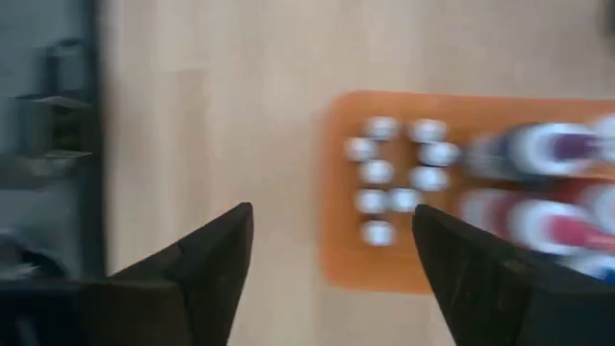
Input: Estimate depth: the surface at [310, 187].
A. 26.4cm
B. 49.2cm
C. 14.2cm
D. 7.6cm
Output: A
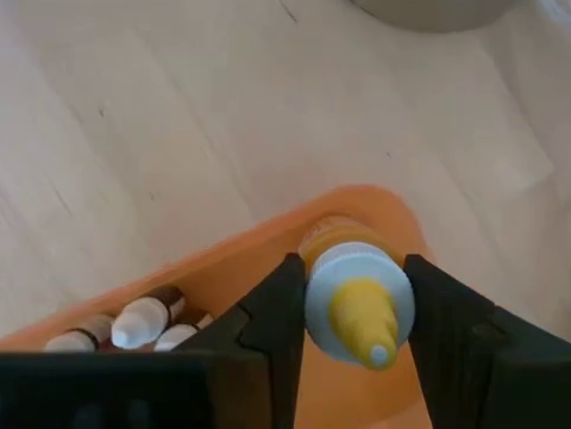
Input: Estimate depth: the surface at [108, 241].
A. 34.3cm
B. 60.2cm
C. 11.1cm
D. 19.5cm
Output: D
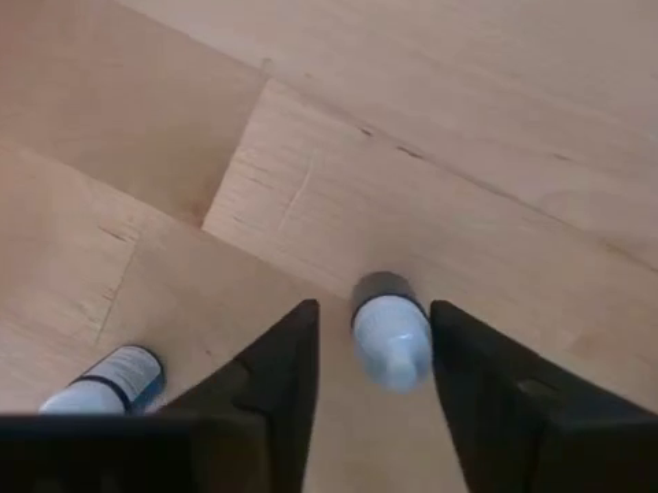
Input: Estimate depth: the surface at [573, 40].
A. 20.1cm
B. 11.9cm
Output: B
